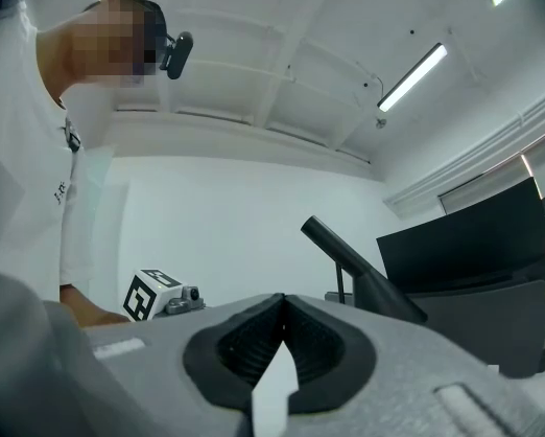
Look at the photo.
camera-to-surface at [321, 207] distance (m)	2.19
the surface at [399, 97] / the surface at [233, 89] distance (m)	2.46
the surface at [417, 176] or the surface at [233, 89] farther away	surface at [417, 176]
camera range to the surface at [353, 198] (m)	2.56
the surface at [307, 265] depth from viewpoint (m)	1.76
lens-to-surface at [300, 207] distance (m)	2.05
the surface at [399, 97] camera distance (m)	1.46
